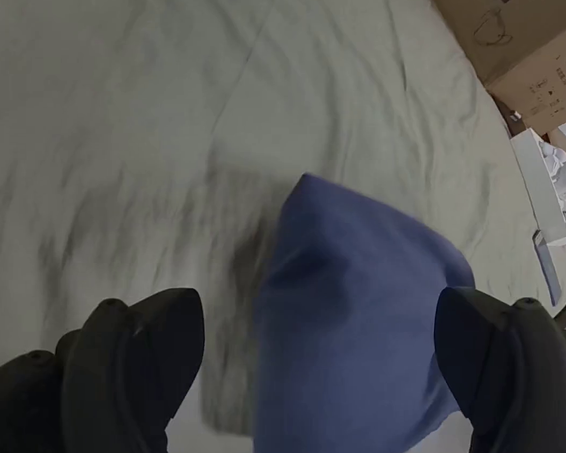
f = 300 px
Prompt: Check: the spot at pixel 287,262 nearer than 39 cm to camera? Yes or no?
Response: Yes.

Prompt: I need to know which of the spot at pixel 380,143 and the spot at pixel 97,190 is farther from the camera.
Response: spot at pixel 380,143

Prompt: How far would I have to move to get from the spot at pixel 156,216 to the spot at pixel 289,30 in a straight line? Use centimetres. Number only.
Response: 24.8

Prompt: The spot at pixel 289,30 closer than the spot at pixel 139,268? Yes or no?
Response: No.

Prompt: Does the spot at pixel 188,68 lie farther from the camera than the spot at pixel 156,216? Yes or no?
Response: Yes.

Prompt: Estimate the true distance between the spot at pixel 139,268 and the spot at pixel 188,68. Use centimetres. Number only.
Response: 15.3

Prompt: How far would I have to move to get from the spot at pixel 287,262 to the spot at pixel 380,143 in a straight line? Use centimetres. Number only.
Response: 18.5

